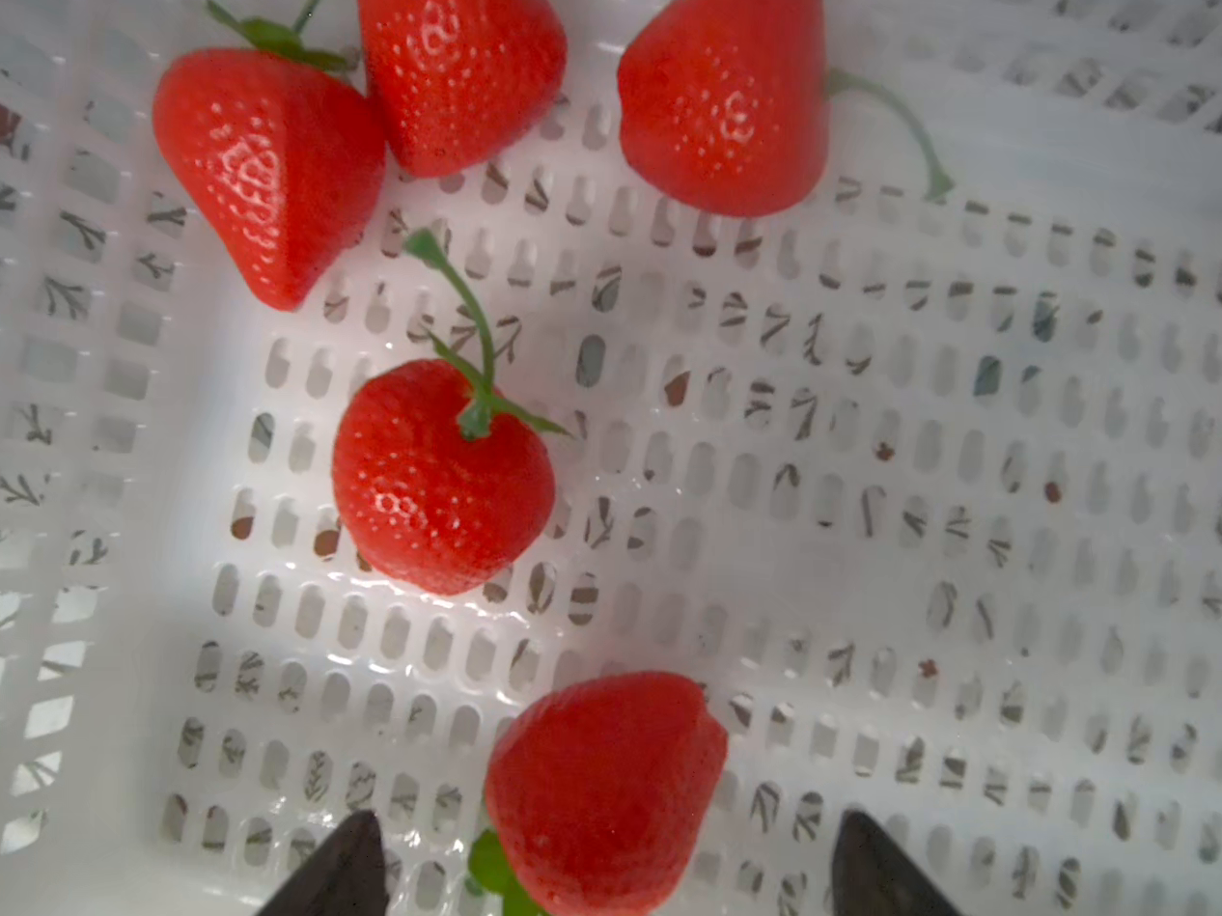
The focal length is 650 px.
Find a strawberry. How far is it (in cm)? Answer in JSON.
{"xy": [462, 30], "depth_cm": 11.1}
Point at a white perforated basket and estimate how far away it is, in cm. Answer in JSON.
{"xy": [1003, 477], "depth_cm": 14.0}
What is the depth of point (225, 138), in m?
0.107
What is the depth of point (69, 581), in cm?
13.0
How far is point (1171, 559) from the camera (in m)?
0.138
